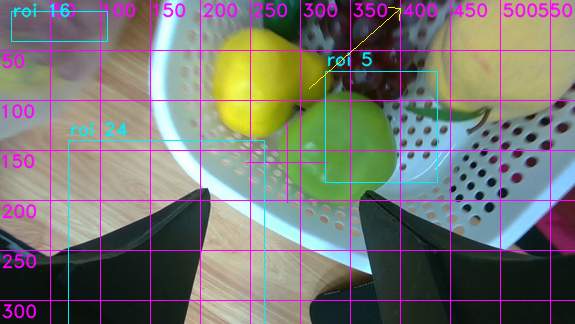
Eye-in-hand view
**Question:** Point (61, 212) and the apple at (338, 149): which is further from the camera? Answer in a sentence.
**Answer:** Point (61, 212) is the farther one.

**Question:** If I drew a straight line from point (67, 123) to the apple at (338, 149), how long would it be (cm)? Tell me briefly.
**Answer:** Around 29.7 cm.

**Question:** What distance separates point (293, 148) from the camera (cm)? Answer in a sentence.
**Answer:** It's roughly 18.8 cm from the lens.

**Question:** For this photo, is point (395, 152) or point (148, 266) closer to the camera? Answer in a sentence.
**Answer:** Point (148, 266) is closest.

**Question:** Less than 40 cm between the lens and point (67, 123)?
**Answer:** yes

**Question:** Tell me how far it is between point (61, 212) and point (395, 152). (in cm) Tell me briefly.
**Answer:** Around 38.3 cm, point to point.

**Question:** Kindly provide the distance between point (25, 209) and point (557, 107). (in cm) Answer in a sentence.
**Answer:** The distance is about 52.6 cm.

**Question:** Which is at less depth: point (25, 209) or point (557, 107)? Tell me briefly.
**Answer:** Point (557, 107), it seems.

